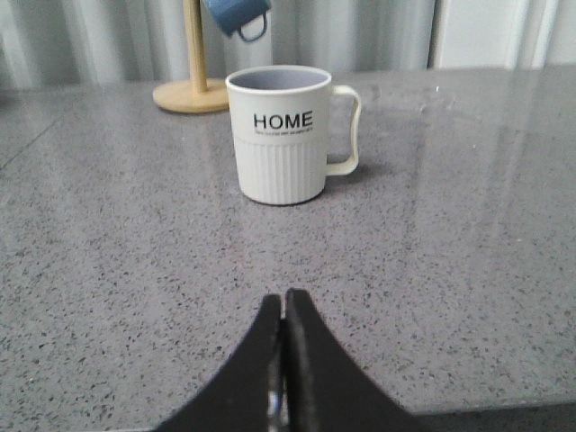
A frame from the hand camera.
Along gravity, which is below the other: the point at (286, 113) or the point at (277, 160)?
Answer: The point at (277, 160).
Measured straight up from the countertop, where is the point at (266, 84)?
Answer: 8.2 cm.
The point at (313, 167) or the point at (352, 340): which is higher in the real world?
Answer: The point at (313, 167).
